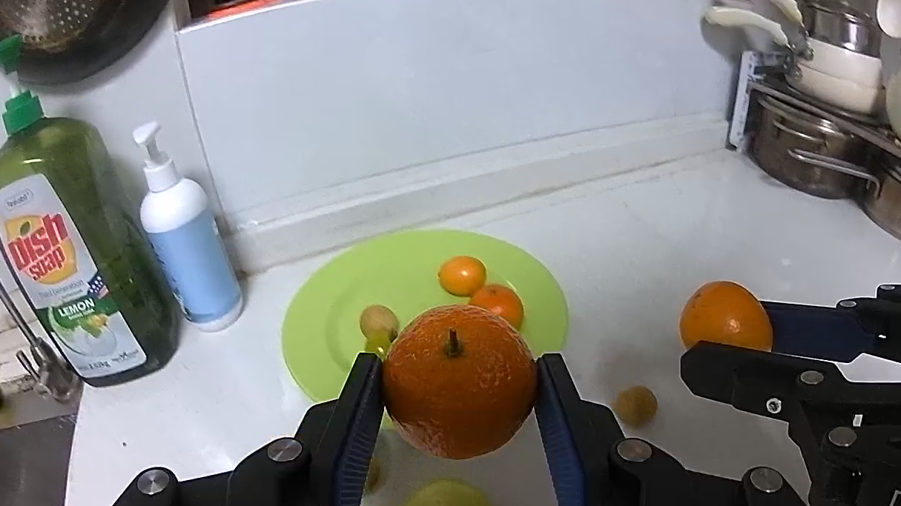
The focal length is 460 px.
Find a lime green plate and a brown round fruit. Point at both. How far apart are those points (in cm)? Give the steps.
Lime green plate: at (391, 269), depth ≈ 40.9 cm
Brown round fruit: at (457, 375), depth ≈ 10.1 cm
Gap across the image ≈ 6.1 cm
Depth gap = 40.9 - 10.1 = 30.8 cm
Total distance = √(gap across the image² + depth gap²) = √(6.1² + 30.8²) = 31.4 cm
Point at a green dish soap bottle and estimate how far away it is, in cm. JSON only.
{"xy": [82, 262], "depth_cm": 24.5}
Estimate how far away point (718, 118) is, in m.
0.621
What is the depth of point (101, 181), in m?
0.257
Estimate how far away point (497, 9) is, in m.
0.410
